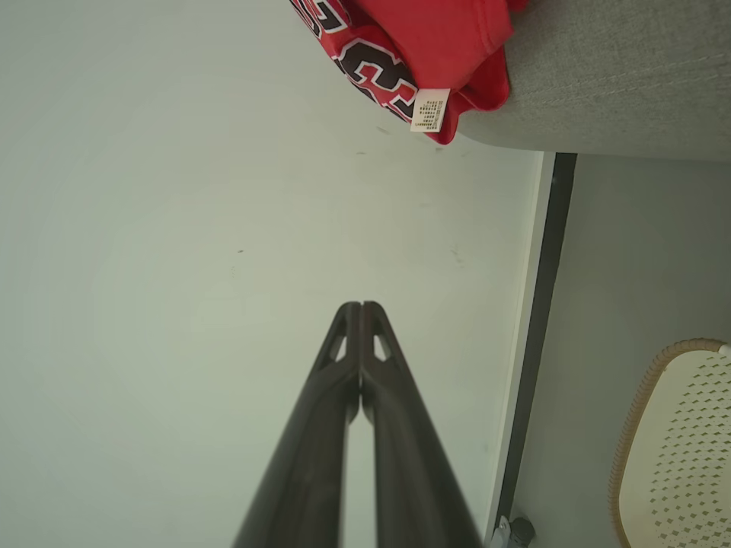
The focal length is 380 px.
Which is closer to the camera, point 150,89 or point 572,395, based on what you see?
point 150,89

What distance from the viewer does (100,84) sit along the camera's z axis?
53.3 centimetres

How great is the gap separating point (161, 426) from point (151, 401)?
0.07 m

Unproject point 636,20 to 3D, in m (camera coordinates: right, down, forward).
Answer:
(0.111, -0.104, 0.148)

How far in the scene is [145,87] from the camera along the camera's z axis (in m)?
0.54

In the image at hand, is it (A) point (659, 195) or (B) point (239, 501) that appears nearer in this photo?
(A) point (659, 195)

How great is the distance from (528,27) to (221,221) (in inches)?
20.56

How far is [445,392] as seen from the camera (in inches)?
30.44

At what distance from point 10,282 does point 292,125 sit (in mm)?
553

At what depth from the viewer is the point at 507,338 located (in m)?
0.74

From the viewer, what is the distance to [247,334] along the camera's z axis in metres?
0.69

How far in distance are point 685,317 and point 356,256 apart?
482mm

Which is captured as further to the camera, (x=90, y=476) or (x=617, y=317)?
(x=90, y=476)

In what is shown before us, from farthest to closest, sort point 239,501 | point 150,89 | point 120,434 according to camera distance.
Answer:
1. point 239,501
2. point 120,434
3. point 150,89

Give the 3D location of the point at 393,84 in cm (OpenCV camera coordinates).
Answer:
(2.0, -13.6, 27.3)

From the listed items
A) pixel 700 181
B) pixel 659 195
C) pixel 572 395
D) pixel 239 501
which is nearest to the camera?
pixel 700 181

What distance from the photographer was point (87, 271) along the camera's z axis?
2.051ft

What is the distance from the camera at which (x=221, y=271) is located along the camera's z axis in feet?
2.12

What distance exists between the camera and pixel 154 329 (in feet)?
2.21

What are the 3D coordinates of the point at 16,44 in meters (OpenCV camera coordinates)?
(-0.475, -0.314, 0.504)

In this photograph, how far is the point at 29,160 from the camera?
0.56 metres

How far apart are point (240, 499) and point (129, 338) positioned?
474mm

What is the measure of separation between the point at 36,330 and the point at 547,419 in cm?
100.6
